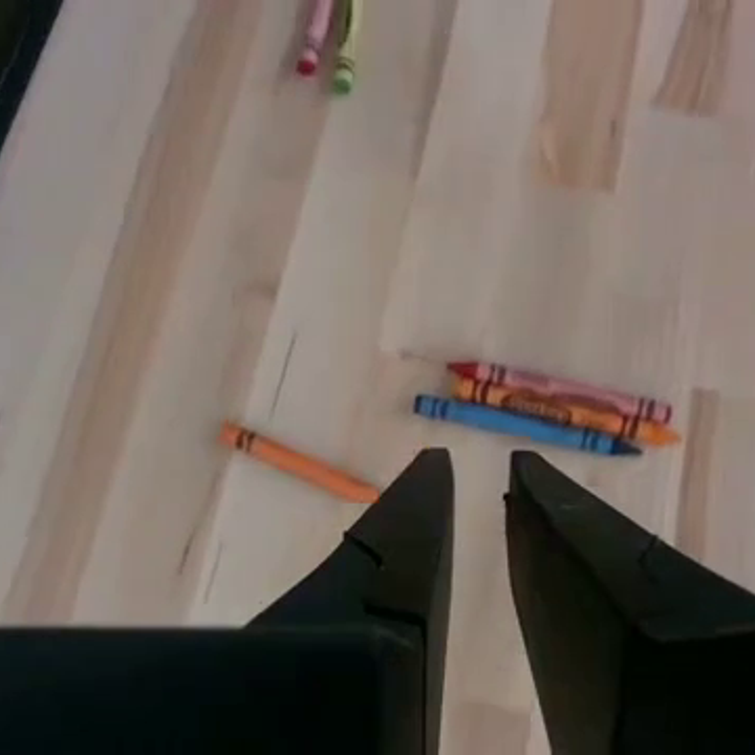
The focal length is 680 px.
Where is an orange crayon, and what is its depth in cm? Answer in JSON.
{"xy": [516, 399], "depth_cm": 27.2}
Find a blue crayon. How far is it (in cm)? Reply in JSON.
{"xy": [437, 407], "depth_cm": 27.1}
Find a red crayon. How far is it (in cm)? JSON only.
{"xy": [571, 391], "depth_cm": 27.3}
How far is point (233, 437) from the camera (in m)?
0.27
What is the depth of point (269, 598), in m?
0.26
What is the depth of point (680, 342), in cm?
28.4
